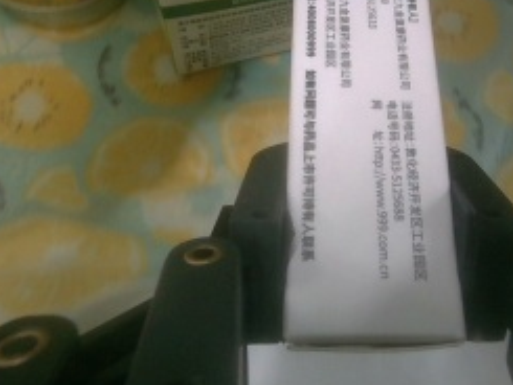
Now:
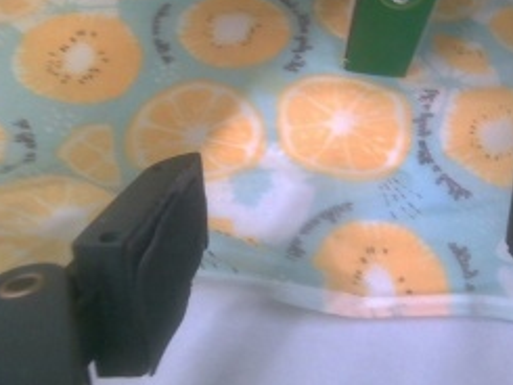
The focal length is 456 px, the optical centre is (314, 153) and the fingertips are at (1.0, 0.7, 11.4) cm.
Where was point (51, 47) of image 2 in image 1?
[0, 96]
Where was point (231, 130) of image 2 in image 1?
[182, 159]
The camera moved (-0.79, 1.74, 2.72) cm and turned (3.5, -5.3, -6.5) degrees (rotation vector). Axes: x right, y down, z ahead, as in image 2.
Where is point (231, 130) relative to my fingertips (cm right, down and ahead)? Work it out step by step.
In image 1: (182, 159)
Lens distortion: small
With the camera's turn undone = (182, 159) rotated by (-3.5, 5.3, 6.5) degrees = (225, 174)
Parallax in y = 174 − 130 = 44 px
Pixels from centre = 174 − 153 = 21 px
Depth = (focal length × move down − pixels from centre × move ahead) ÷ parallax = (456 × 1.74 − 21 × 2.72) ÷ 44 = (793.44 − 57.12) ÷ 44 = 736.32 ÷ 44 = 16.7 cm
Right of the camera = (x − centre x) × depth ÷ focal length = (231 − 314) × 16.7 ÷ 456 = -3.0 cm
Down from the camera = (y − centre y) × depth ÷ focal length = (130 − 153) × 16.7 ÷ 456 = -0.8 cm
Offset = (right, down, depth) − fingertips = (-3.0, -0.8, 16.7) − (1.0, 0.7, 11.4) = (-4.0, -1.5, 5.3) cm
Would the fingertips close on that exact spot? no
